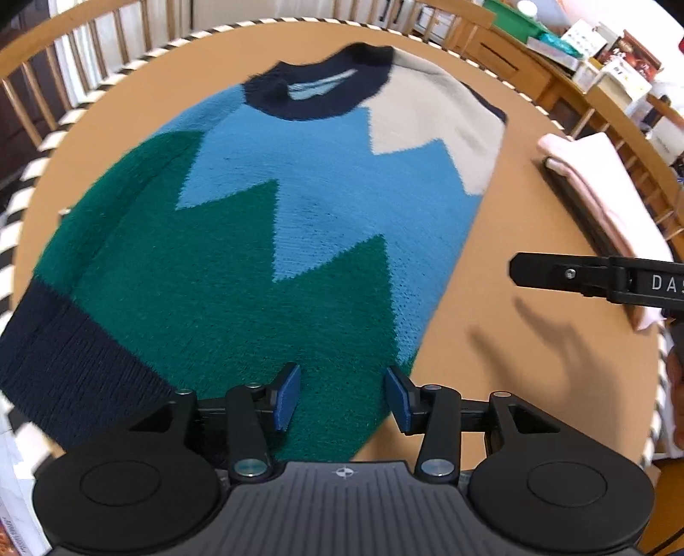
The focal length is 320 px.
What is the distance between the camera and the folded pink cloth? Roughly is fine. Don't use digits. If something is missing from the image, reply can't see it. Eleven inches.
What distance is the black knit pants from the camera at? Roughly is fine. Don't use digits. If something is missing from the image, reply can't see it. can't see it
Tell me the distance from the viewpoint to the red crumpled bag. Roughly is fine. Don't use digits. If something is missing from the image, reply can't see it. can't see it
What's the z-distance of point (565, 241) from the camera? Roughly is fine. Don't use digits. Twelve inches.
